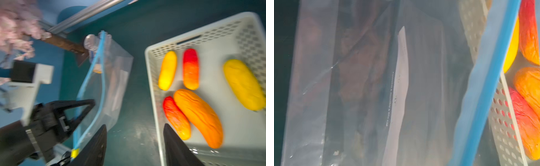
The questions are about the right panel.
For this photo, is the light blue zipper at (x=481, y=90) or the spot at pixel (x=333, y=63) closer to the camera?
light blue zipper at (x=481, y=90)
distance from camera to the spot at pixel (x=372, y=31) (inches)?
10.4
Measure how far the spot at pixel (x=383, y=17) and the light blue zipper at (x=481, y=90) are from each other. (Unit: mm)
225
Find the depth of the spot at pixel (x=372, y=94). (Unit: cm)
26.6
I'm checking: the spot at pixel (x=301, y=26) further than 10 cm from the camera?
Yes
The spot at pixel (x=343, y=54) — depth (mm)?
264
